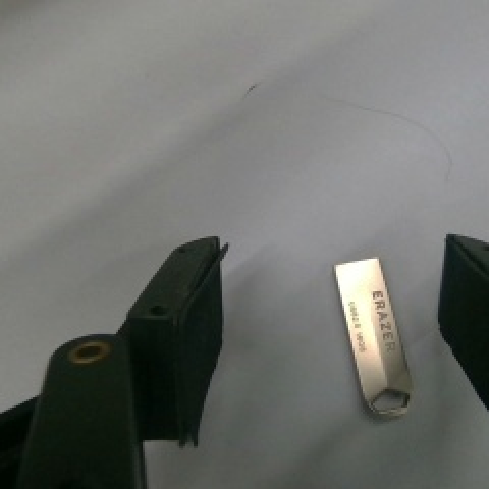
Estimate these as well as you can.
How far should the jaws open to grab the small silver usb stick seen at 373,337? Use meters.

0.012 meters

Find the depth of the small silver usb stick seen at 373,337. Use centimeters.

11.0 centimeters

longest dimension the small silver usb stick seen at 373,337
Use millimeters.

38 millimeters

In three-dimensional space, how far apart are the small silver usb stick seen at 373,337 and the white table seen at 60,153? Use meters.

0.103 meters

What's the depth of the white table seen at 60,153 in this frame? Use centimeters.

12.9 centimeters

